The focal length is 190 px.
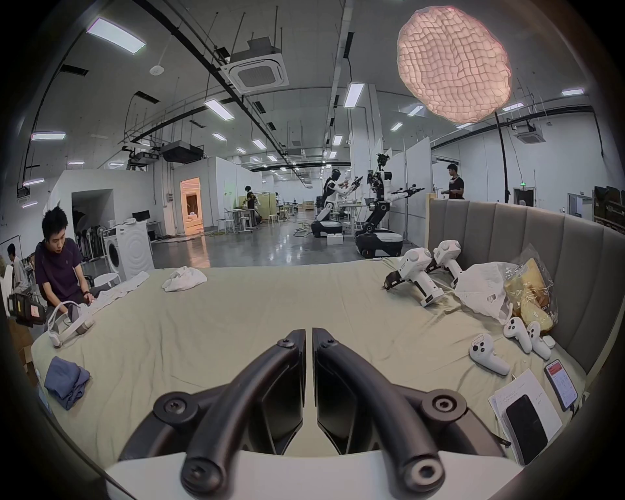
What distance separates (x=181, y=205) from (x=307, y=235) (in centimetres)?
555.0

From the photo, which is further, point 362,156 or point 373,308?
point 362,156

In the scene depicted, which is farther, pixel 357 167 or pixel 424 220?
pixel 357 167

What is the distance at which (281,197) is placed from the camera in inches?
279.79

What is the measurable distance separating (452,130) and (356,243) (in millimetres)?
7177

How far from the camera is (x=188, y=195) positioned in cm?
638.2

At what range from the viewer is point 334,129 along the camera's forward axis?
19.905ft

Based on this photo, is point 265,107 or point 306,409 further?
point 265,107

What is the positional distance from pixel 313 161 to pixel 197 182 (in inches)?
190.92

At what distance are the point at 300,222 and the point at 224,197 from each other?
3156 mm

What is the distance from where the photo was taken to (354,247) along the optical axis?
10.559ft

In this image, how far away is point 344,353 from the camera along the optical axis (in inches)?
2.83

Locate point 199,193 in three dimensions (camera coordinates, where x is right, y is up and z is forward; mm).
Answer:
(-4517, 2250, 6297)

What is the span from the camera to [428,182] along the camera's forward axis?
2.224 metres

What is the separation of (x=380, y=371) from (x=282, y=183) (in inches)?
292.75

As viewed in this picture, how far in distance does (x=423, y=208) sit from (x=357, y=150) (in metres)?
3.785

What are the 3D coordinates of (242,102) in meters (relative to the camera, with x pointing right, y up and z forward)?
(-1.768, 3.747, 3.509)

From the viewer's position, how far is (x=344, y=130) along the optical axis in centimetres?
590.7

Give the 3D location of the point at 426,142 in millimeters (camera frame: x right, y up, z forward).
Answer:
(1645, 1557, 2056)

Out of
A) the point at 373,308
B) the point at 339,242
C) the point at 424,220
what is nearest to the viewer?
the point at 373,308

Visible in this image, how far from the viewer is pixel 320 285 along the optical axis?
2.524 feet

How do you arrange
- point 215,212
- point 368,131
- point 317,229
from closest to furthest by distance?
point 317,229, point 368,131, point 215,212

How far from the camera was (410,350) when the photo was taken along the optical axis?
1.204 ft
